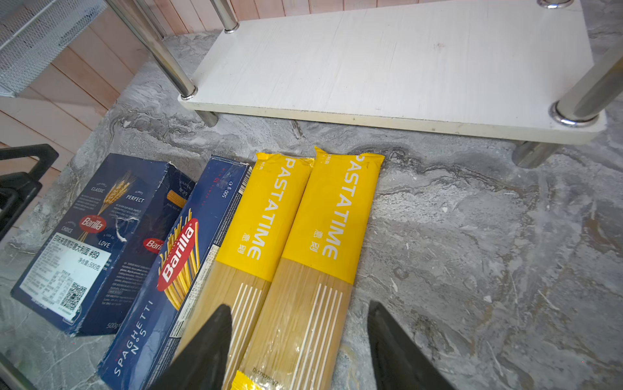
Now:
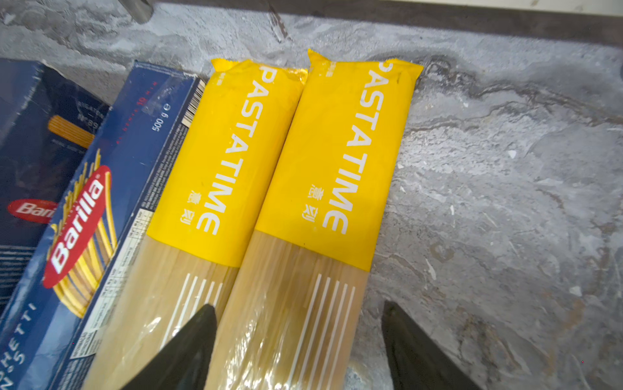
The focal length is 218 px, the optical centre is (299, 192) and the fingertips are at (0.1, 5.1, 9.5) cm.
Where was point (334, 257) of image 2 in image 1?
[330, 273]
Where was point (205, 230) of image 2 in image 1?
[252, 257]
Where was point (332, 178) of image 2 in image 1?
[327, 225]
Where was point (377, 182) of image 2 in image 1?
[355, 227]
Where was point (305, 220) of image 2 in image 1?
[311, 251]
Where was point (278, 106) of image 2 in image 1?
[296, 182]
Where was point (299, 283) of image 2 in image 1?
[307, 289]
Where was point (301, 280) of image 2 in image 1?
[309, 287]
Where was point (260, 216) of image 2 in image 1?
[285, 248]
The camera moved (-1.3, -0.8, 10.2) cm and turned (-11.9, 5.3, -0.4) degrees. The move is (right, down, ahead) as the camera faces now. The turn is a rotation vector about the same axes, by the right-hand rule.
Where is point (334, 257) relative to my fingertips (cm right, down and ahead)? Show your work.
Match in image 1: (330, 273)
Lens distortion: small, but non-square pixels can throw off triangulation
Estimated depth: about 13.7 cm
Right of the camera: about 2.2 cm
Down from the camera: about 3.8 cm
From the fingertips = (right, down, depth) - fingertips = (2.2, 3.8, 13.7) - (0.1, 5.1, 9.5) = (2.1, -1.3, 4.2) cm
Between the fingers? no
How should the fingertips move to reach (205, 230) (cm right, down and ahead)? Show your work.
Match in image 1: (252, 257)
Lens distortion: small
With the camera's turn undone = (252, 257) rotated by (11.9, -5.3, 0.4) degrees = (232, 210)
Disparity in x = 232 - 205 = 27 px
Pixels from centre = 232 - 299 = -67 px
Depth = (focal length * move right - pixels from centre * move ahead) / disparity = (218 * (-1.3) - (-67) * 10.2) / 27 = (-283.4 - (-683.4)) / 27 = 400 / 27 = 14.8 cm
Right of the camera: about -6.4 cm
Down from the camera: about 2.4 cm
From the fingertips = (right, down, depth) - fingertips = (-6.4, 2.4, 14.8) - (0.1, 5.1, 9.5) = (-6.5, -2.7, 5.3) cm
Between the fingers? no
